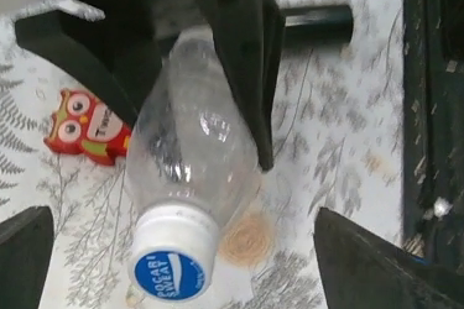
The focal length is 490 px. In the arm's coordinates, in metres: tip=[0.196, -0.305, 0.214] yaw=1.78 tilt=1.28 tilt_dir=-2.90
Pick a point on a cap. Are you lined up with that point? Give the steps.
Cap: pixel (177, 236)
Going straight down, the gripper lands at: (188, 233)
Offset right in the image ~ -0.003 m
Offset up in the image ~ -0.001 m
Image right, in the arm's axes = (cos(yaw), sin(yaw)) = (cos(1.78), sin(1.78)) = (-0.208, 0.978)
Image up, in the arm's axes = (-sin(yaw), cos(yaw)) = (-0.978, -0.208)
Move = offset right * image right + offset up * image up = -0.003 * (-0.208, 0.978) + (-0.001) * (-0.978, -0.208) = (0.002, -0.003) m
Goal = tip + move = (0.196, -0.305) + (0.002, -0.003) = (0.198, -0.308) m
Length of the move = sqrt(0.002**2 + (-0.003)**2) = 0.004 m
Lined up (within 0.02 m)? 0.004 < 0.02, so yes
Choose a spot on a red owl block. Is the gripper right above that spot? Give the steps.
Red owl block: pixel (87, 126)
Going straight down, the gripper lands at: (188, 233)
Offset right in the image ~ -0.092 m
Offset up in the image ~ 0.126 m
Image right, in the arm's axes = (cos(yaw), sin(yaw)) = (cos(1.78), sin(1.78)) = (-0.208, 0.978)
Image up, in the arm's axes = (-sin(yaw), cos(yaw)) = (-0.978, -0.208)
Move = offset right * image right + offset up * image up = -0.092 * (-0.208, 0.978) + 0.126 * (-0.978, -0.208) = (-0.104, -0.116) m
Goal = tip + move = (0.196, -0.305) + (-0.104, -0.116) = (0.092, -0.421) m
Length of the move = sqrt((-0.104)**2 + (-0.116)**2) = 0.156 m
Lined up (within 0.02 m)? 0.156 >= 0.02, so no
